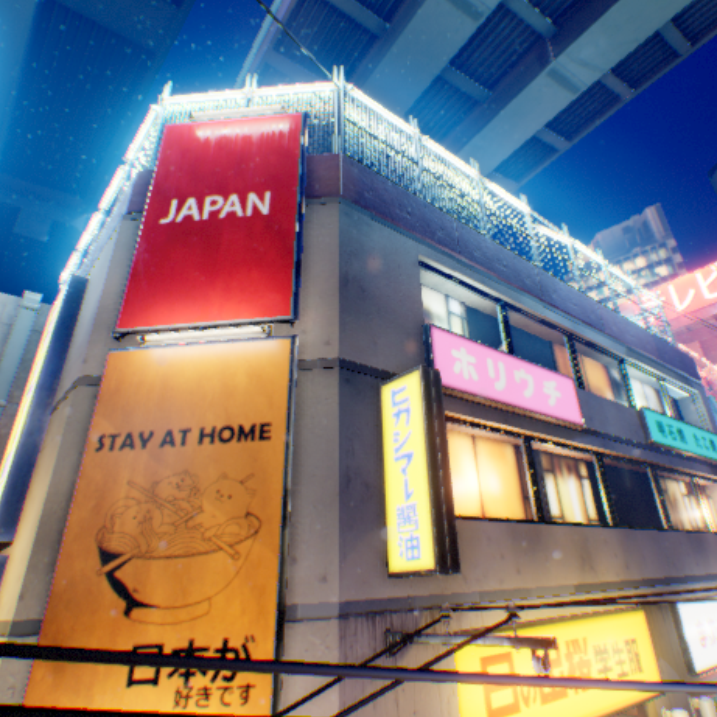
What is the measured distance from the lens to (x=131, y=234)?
8544 mm

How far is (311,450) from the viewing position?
666 centimetres

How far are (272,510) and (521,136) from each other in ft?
66.5

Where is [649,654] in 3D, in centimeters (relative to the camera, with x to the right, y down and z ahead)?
(556, 556, 965)

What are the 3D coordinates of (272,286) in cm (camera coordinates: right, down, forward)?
(-125, -110, 748)

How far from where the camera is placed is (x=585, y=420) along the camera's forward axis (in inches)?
433

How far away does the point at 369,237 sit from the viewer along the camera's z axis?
333 inches

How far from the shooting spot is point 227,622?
5.83 meters

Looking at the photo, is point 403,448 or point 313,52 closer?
point 403,448

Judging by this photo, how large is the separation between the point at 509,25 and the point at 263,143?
14688 millimetres

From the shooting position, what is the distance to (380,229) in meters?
8.71

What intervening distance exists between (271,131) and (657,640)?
41.2 ft

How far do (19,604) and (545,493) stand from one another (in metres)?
8.60

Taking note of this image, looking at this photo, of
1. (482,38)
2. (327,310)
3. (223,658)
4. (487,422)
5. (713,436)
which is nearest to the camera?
(223,658)

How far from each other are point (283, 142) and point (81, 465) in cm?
597

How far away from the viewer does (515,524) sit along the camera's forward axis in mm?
8296

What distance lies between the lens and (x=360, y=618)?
19.8ft

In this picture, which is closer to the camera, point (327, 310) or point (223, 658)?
point (223, 658)

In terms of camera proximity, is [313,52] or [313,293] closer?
[313,293]

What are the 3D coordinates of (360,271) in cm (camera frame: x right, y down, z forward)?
(5, -144, 800)

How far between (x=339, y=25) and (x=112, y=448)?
17.9 meters

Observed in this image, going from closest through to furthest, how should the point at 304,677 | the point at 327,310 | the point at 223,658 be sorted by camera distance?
the point at 223,658
the point at 304,677
the point at 327,310

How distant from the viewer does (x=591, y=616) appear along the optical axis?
8.94 meters
